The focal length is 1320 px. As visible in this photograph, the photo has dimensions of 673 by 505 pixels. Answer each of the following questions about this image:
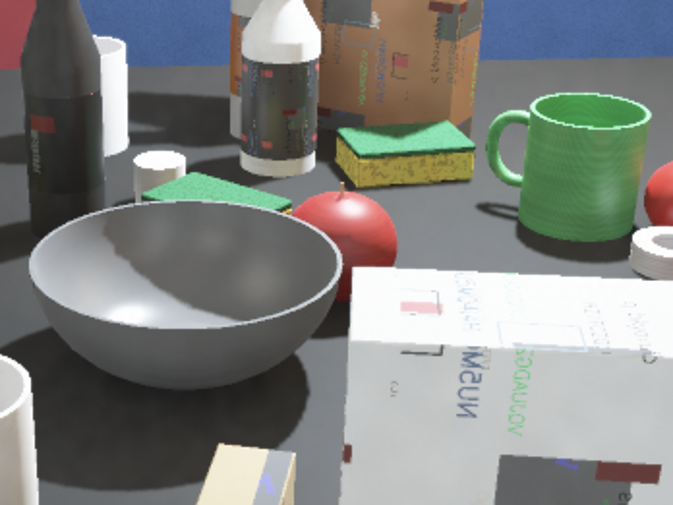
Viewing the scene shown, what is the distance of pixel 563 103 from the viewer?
1.09 m

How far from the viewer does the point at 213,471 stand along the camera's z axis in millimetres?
580

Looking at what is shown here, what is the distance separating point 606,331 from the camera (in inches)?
18.27

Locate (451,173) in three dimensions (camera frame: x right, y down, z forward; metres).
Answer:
(0.096, -0.067, 1.155)

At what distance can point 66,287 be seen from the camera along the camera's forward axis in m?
0.86

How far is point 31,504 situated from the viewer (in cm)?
64.1

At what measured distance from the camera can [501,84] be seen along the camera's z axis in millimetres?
1425

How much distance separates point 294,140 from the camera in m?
1.15

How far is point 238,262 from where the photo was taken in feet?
2.98

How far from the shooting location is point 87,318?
74.7cm
